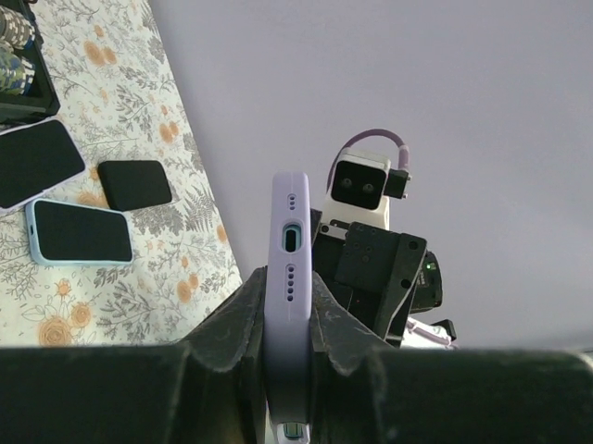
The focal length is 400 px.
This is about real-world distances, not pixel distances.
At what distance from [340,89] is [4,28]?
0.567 meters

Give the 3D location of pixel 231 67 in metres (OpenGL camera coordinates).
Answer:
(-0.139, 0.329, -0.849)

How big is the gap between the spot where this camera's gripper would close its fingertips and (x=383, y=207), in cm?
20.2

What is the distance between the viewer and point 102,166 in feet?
1.821

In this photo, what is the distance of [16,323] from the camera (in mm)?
386

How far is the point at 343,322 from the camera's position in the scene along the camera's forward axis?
0.091 m

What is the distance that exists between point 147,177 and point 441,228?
0.567m

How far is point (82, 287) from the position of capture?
475mm

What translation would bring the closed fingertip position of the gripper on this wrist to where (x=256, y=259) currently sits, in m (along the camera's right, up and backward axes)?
(-0.090, -0.066, -0.768)

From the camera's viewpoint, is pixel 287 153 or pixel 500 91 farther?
pixel 287 153

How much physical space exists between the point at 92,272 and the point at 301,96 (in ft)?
1.754

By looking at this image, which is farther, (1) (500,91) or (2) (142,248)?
(1) (500,91)

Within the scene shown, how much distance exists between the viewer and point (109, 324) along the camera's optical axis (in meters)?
0.499

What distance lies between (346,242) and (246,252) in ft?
2.053

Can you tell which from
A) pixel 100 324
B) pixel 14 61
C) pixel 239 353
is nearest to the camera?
pixel 239 353

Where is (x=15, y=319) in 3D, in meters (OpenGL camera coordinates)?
(-0.277, -0.096, -0.386)

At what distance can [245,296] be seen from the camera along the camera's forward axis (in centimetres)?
10.9

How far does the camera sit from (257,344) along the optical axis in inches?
3.22

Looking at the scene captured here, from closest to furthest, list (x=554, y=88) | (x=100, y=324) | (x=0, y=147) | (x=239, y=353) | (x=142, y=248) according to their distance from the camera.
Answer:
(x=239, y=353)
(x=0, y=147)
(x=100, y=324)
(x=142, y=248)
(x=554, y=88)

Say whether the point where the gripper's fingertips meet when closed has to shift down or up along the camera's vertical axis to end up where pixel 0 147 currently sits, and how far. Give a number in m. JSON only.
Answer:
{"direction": "up", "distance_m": 0.097}

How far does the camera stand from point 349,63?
79.3 cm

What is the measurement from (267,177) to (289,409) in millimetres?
792

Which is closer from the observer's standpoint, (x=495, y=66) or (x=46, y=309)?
(x=46, y=309)

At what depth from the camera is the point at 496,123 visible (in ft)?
2.461

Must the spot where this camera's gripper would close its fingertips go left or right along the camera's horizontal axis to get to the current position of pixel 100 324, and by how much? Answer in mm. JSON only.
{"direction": "left", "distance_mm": 238}

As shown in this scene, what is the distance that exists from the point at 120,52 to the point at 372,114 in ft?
1.566

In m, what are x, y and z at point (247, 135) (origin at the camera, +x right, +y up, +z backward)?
(-0.106, 0.188, -0.868)
